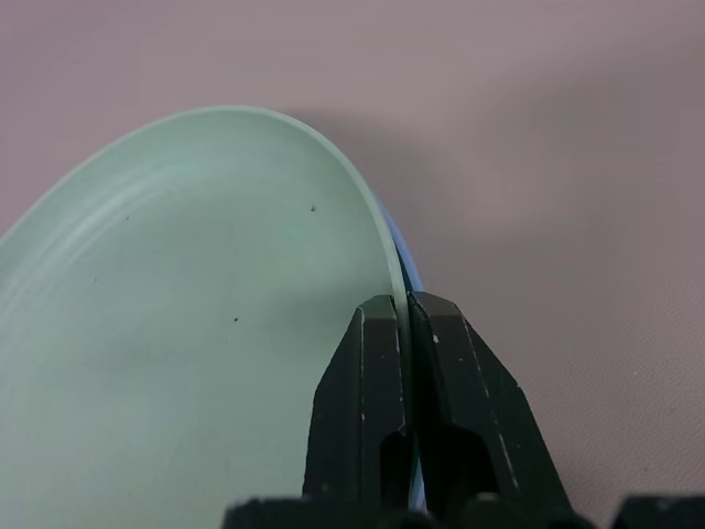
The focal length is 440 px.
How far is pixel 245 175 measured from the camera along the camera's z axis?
0.155 meters

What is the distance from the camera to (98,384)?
5.92 inches

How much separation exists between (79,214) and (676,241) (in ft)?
0.710

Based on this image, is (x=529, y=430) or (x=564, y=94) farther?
(x=564, y=94)

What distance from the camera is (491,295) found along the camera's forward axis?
0.129 metres

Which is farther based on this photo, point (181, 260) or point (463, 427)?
point (181, 260)

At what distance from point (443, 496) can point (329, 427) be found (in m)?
0.022

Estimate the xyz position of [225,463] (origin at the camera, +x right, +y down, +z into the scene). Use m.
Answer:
(-0.033, 0.054, 0.117)

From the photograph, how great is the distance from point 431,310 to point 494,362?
15mm

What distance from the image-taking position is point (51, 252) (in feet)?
0.598

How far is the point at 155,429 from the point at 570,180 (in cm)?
15.1

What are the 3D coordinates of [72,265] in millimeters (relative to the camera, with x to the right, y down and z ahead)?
(-116, 0, 181)

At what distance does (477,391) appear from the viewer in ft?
0.219

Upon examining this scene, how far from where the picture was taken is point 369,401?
6.5cm

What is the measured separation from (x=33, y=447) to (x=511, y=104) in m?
0.208

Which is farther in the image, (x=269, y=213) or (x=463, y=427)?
(x=269, y=213)

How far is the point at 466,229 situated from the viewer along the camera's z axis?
0.461 ft

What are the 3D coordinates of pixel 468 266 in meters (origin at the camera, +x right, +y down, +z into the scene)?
(0.038, 0.000, 0.136)

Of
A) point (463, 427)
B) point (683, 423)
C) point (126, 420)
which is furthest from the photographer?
point (126, 420)

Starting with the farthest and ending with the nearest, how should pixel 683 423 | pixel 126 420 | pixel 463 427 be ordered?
pixel 126 420, pixel 683 423, pixel 463 427

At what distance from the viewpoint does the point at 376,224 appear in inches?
4.17

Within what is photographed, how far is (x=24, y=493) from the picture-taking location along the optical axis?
144mm

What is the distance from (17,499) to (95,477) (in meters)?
0.039
